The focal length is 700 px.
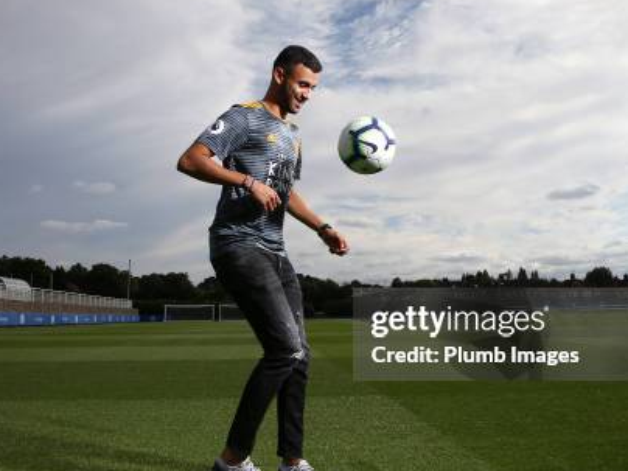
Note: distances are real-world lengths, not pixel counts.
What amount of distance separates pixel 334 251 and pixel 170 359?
1034 centimetres

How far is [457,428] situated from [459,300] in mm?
12579

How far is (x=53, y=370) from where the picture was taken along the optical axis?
37.7ft

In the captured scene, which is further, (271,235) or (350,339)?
(350,339)

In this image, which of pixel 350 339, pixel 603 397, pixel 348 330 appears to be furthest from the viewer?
pixel 348 330

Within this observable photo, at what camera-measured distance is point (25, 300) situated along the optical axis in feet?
171

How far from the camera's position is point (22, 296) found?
51.6 metres

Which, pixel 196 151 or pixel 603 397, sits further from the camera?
pixel 603 397

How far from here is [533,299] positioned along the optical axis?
10.3 meters

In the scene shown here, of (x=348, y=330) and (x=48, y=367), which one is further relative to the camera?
(x=348, y=330)

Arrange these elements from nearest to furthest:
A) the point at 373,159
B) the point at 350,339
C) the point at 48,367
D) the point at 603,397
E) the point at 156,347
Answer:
the point at 373,159 → the point at 603,397 → the point at 48,367 → the point at 156,347 → the point at 350,339

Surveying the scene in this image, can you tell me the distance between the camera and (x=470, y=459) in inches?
179

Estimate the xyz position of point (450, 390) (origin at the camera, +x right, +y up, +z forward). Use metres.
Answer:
(1.62, -1.86, 8.48)

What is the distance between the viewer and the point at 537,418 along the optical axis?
6208mm

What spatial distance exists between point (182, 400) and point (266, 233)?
4.40 m

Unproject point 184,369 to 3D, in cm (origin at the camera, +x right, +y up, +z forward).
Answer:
(-219, -225, 1160)

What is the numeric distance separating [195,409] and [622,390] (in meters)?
4.88

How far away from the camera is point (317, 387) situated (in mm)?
8879

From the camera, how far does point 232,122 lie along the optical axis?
360 centimetres

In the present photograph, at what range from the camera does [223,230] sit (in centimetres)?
368

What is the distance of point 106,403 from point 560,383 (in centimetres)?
562

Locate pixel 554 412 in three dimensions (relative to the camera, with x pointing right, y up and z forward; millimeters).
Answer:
(2197, -1627, 6575)

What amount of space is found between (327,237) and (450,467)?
158 centimetres
